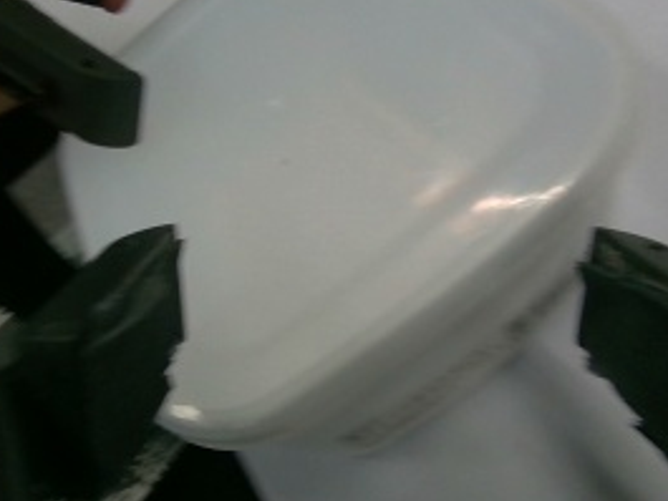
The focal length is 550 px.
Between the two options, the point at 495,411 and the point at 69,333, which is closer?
the point at 69,333

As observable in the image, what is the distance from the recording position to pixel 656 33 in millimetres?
166

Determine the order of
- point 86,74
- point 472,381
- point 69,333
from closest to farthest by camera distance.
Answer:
point 69,333, point 86,74, point 472,381

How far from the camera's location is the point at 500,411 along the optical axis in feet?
0.457

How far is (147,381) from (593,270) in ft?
0.222

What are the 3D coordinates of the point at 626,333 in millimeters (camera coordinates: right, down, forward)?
(42, 12, 79)

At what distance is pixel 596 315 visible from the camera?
0.086m

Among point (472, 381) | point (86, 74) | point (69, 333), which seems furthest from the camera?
point (472, 381)

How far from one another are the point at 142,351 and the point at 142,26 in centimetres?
26.4

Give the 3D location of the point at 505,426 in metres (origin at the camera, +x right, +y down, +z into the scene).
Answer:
(0.042, 0.044, 0.137)

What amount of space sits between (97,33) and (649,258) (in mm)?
312

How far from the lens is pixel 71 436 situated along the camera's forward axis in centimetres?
6.4

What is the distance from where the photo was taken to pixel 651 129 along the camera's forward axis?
0.154 meters

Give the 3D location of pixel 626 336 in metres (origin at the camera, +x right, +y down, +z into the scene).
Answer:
(0.042, 0.012, 0.079)

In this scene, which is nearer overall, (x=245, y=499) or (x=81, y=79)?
(x=81, y=79)

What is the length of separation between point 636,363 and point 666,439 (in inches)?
0.40

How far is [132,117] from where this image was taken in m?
0.135

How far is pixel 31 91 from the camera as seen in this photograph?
131 millimetres

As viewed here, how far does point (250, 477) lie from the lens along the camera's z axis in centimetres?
15.7

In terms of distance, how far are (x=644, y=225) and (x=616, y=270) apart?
75 millimetres

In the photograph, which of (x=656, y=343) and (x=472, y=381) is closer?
(x=656, y=343)

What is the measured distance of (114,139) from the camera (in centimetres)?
13.7
